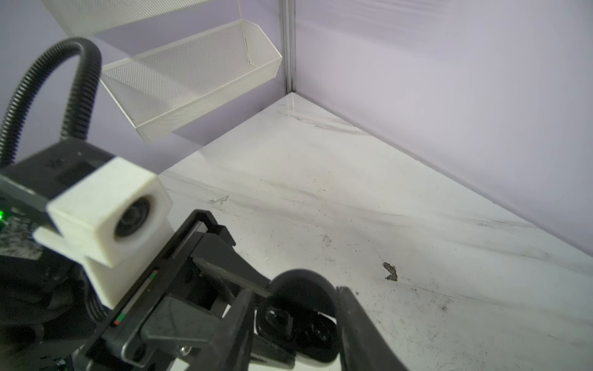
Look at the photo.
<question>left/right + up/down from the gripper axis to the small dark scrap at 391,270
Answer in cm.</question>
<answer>17.5cm to the right, 21.3cm down.</answer>
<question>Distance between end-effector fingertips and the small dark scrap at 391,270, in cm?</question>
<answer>Roughly 34.4cm.</answer>
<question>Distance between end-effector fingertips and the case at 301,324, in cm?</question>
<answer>Roughly 2.5cm.</answer>
